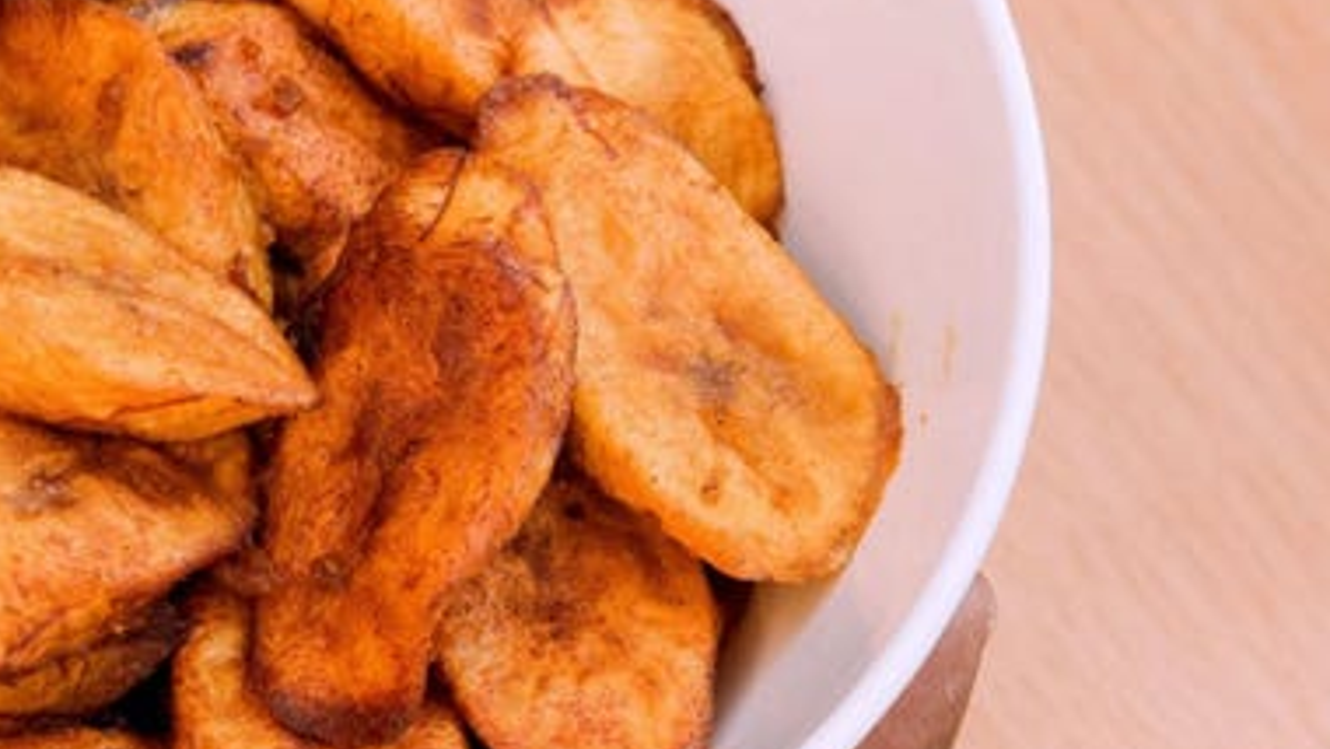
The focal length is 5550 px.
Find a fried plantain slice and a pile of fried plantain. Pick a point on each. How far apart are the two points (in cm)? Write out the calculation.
Fried plantain slice: at (407, 439), depth ≈ 50.0 cm
Pile of fried plantain: at (113, 316), depth ≈ 49.8 cm
Gap across the image ≈ 2.9 cm
Depth gap = 50.0 − 49.8 = 0.2 cm
Straight-line distance = √(gap across the image² + depth gap²) = √(2.9² + 0.2²) = 2.9 cm
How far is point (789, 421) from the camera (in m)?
0.52
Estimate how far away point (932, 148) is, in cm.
52.9
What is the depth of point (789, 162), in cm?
54.7
